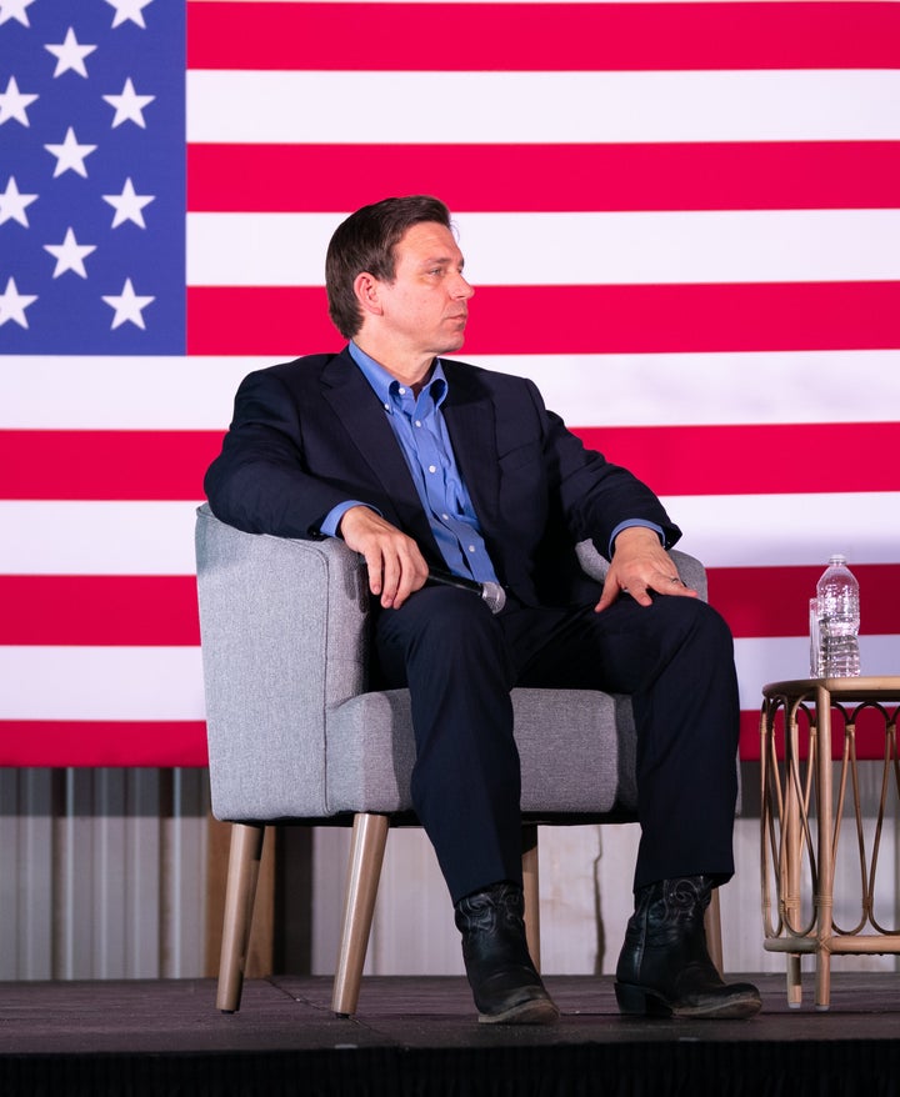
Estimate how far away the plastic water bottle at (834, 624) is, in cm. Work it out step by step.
Edge pixels: (834, 555), (834, 679)
Real span ≈ 19.7 cm
Apparent span = 679 - 555 = 124 px
Focal length ≈ 5080 px
Distance = focal length × real span / apparent span = 5080 × 19.7 / 124 = 807.1 cm
